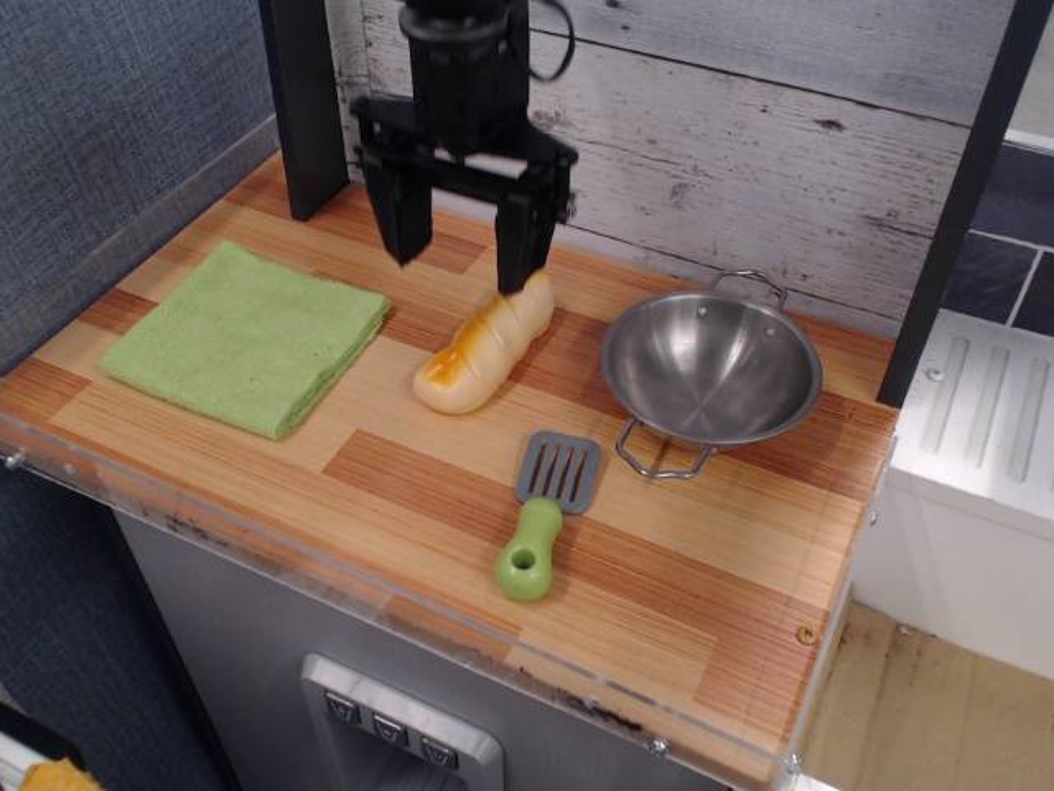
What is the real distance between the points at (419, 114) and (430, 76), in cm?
1.8
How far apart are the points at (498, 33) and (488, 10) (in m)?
0.009
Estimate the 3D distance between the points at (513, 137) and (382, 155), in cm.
5.7
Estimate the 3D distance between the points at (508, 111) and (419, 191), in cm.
6.0
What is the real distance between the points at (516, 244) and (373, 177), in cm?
6.9
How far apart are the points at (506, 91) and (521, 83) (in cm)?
1.2
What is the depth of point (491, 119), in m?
0.39
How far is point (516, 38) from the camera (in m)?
0.39
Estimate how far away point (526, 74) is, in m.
0.41
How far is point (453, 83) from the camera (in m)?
0.37
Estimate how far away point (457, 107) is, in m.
0.38
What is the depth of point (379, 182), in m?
0.42
